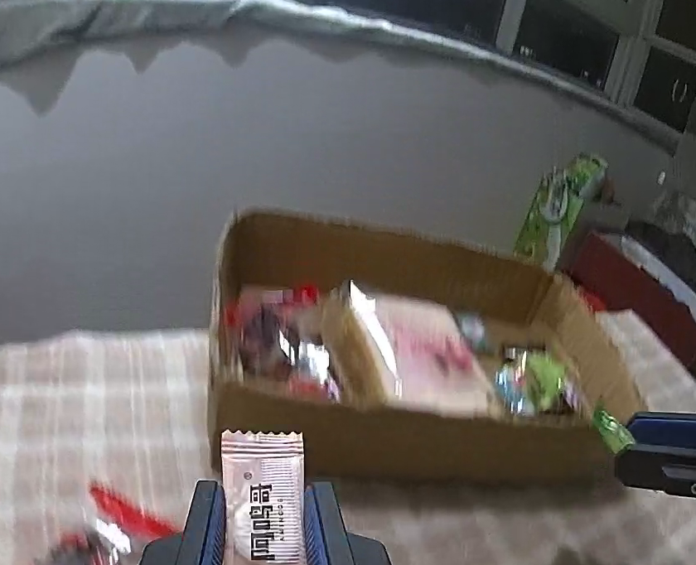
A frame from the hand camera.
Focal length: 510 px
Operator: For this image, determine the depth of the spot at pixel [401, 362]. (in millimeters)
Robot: roughly 275 mm
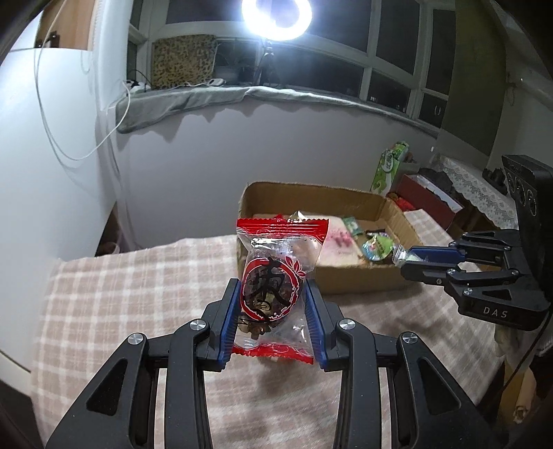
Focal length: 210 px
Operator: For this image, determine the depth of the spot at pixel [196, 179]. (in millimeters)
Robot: roughly 664 mm
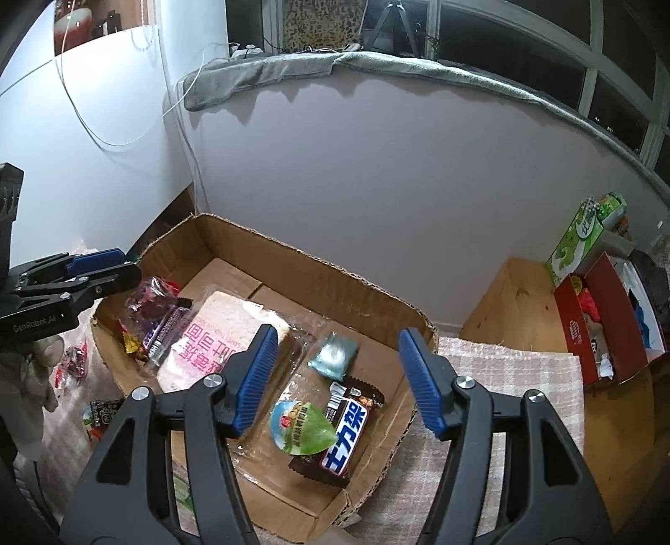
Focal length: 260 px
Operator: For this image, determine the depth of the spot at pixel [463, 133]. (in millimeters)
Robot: roughly 430 mm
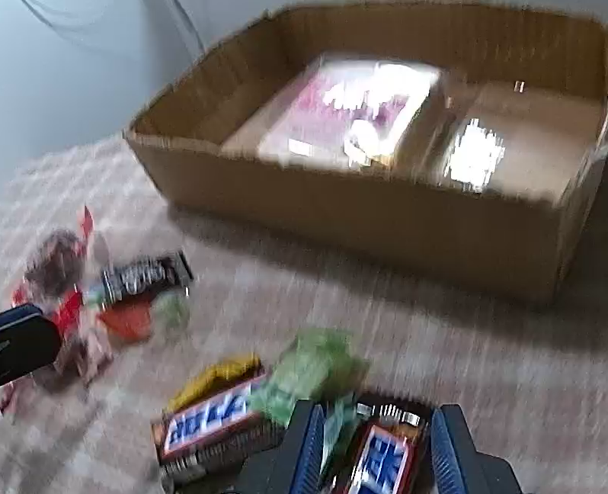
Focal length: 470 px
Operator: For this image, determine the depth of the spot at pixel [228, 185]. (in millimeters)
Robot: roughly 234 mm
